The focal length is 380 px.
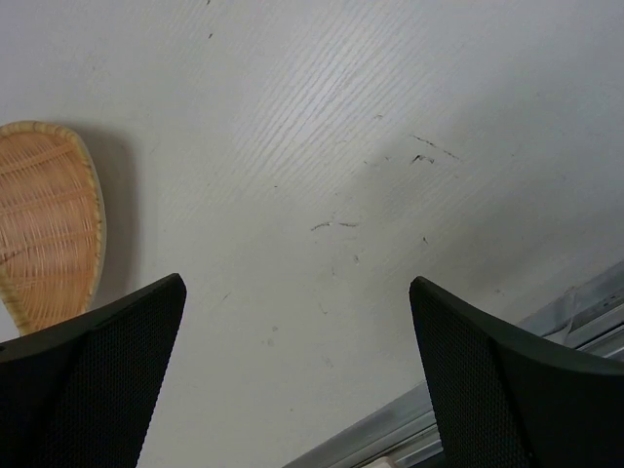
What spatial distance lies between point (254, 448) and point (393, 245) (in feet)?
0.838

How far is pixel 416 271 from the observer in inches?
10.60

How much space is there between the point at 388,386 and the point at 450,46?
0.246m

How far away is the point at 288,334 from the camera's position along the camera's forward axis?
323mm

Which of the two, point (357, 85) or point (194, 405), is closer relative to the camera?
point (357, 85)

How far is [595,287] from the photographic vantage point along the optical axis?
9.17 inches

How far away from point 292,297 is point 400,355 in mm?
95

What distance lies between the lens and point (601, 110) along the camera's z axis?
20.8 cm

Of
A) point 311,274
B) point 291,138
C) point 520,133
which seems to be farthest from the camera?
point 311,274

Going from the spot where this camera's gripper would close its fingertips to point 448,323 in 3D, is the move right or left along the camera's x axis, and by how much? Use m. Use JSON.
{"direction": "right", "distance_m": 0.045}

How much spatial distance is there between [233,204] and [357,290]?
0.119 metres

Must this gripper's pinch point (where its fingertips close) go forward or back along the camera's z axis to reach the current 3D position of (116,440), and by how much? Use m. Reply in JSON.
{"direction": "back", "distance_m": 0.051}

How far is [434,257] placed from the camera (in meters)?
0.262

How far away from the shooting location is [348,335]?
0.303m

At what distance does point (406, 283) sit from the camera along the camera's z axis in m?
0.274

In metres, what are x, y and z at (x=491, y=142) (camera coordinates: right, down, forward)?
(0.109, -0.059, 0.231)

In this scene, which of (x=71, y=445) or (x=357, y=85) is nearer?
(x=71, y=445)

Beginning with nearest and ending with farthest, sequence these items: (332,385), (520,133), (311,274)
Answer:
1. (520,133)
2. (311,274)
3. (332,385)

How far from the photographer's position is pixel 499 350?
0.079m

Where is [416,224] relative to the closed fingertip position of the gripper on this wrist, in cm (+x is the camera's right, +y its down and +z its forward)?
(7.7, -2.7, 11.1)

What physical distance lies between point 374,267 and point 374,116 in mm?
105

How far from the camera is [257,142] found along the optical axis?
28.5 centimetres

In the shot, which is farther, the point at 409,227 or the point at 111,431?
the point at 409,227

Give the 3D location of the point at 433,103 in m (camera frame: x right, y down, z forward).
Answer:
(0.075, -0.085, 0.236)

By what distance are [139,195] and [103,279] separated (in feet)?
0.354

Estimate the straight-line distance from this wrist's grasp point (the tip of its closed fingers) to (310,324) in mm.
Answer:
171

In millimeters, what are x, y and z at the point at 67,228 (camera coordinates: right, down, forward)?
(-238, -11, 369)
